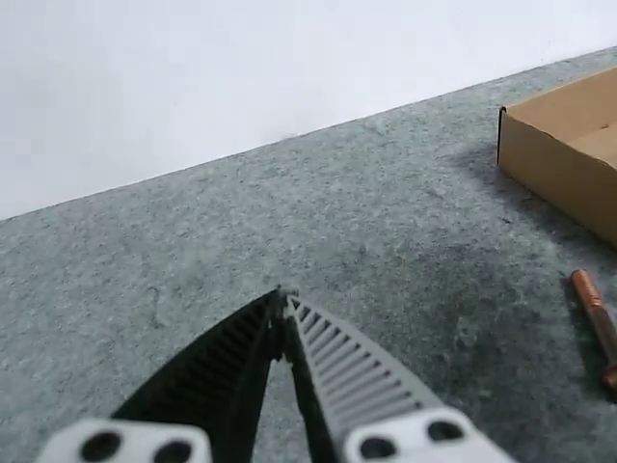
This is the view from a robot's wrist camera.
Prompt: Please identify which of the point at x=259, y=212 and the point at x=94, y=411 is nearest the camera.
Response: the point at x=94, y=411

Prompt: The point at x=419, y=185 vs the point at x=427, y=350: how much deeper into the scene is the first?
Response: about 115 millimetres

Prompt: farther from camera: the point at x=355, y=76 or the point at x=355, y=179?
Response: the point at x=355, y=76

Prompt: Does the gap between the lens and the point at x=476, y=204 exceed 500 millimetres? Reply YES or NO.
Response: NO

